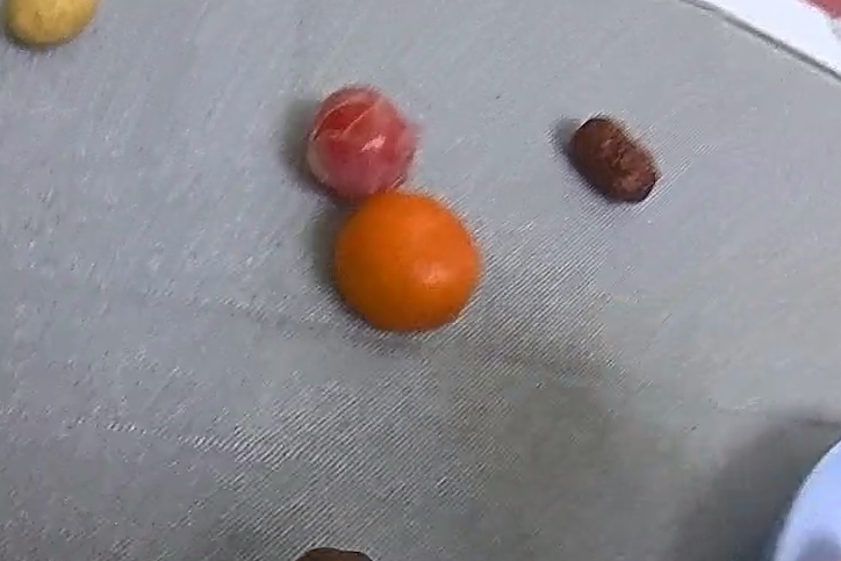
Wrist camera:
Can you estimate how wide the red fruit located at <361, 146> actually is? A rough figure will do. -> About 3 centimetres.
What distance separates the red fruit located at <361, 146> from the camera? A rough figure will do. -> About 23 centimetres.
